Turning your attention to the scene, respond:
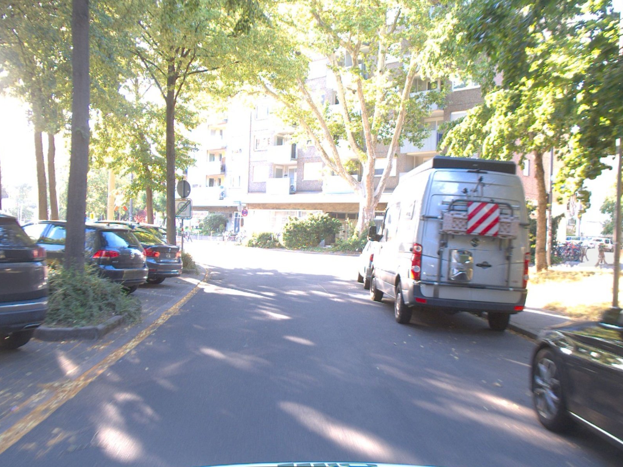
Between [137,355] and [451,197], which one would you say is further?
[451,197]

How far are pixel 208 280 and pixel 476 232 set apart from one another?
11.4m

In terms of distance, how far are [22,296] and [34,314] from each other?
0.23m

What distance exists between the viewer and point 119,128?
28.4m

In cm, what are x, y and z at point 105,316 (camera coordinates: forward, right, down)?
(882, -292, 113)

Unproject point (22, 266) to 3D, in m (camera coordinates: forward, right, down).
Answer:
(6.55, -3.05, 0.34)

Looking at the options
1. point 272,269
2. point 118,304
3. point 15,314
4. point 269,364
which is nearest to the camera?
point 15,314

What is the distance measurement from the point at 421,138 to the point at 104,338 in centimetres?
3274

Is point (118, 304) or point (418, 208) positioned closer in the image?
point (118, 304)

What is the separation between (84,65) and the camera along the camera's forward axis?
9.54 m

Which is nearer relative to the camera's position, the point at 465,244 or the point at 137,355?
the point at 137,355

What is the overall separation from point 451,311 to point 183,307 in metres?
5.09

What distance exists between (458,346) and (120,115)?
71.5 feet

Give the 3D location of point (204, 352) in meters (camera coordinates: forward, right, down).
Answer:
(7.93, -1.36, 1.43)

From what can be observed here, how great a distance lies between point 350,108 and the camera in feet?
142

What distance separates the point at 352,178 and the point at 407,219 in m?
38.9

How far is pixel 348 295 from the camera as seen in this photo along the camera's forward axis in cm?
1525

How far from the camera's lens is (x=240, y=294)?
49.2 feet

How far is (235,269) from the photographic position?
23.5 m

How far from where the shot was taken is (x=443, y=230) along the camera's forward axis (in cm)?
1011

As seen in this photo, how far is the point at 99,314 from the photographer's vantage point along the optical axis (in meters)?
9.07

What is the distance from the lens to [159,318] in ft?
35.2

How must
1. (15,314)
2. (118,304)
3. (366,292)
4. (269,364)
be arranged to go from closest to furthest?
(15,314) → (269,364) → (118,304) → (366,292)
